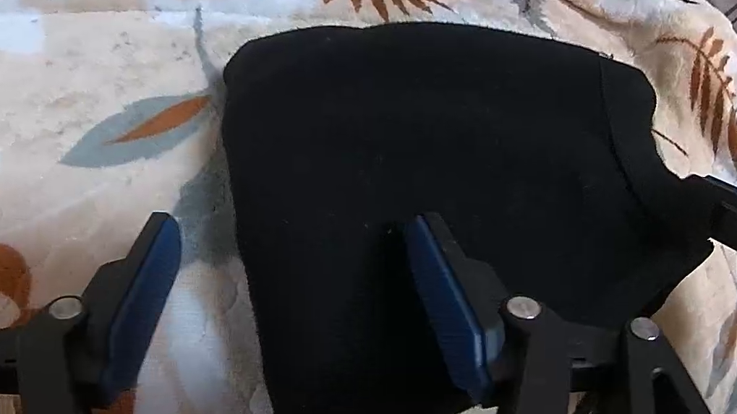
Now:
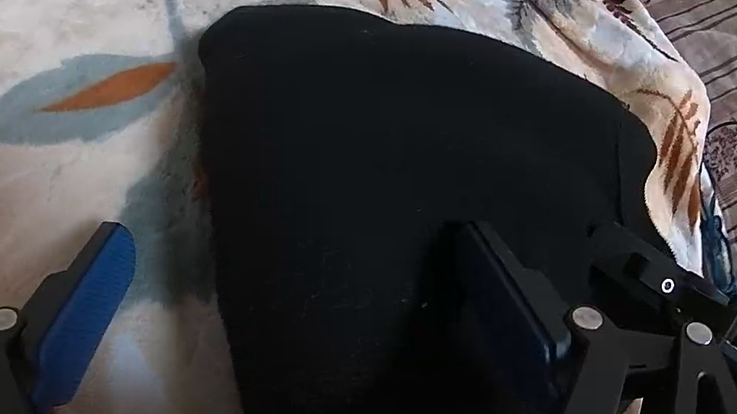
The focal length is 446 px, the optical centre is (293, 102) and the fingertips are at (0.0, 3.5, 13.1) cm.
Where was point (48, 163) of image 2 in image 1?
[120, 177]
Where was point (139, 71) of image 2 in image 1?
[182, 105]
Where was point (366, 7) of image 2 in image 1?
[368, 23]
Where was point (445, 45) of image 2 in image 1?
[405, 40]
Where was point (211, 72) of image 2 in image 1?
[229, 97]
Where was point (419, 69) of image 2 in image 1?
[392, 63]
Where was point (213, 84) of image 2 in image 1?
[229, 106]
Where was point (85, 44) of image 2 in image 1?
[139, 92]
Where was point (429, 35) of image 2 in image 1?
[393, 33]
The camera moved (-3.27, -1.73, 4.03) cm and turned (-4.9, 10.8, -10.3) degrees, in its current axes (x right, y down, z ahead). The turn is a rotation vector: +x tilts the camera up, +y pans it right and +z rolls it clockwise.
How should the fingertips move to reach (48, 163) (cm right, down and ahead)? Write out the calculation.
Match in image 1: (120, 177)
Lens distortion: large, but it mostly cancels out here
Without the rotation = (120, 177) rotated by (4.9, -10.8, 10.3) degrees = (8, 101)
Shift in y = 101 − 163 = -62 px
Pixels from centre = 101 − 102 = -1 px
Depth = (focal length × move down − pixels from centre × move ahead) ÷ shift = (446 × (-1.73) − (-1) × 4.03) ÷ (-62) = (-771.58 − (-4.03)) ÷ (-62) = -767.55 ÷ (-62) = 12.4 cm
Right of the camera ≈ -7.7 cm
Down from the camera ≈ 1.9 cm
Offset = (right, down, depth) − fingertips = (-7.7, 1.9, 12.4) − (0.0, 3.5, 13.1) = (-7.7, -1.6, -0.7) cm
Between the fingers? no
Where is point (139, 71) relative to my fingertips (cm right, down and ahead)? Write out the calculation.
Match in image 1: (182, 105)
Lens distortion: too large to triangulate
Depth ≈ 15.0 cm
Right of the camera ≈ -5.4 cm
Down from the camera ≈ -1.1 cm
Offset = (right, down, depth) − fingertips = (-5.4, -1.1, 15.0) − (0.0, 3.5, 13.1) = (-5.4, -4.6, 1.9) cm
Between the fingers? no
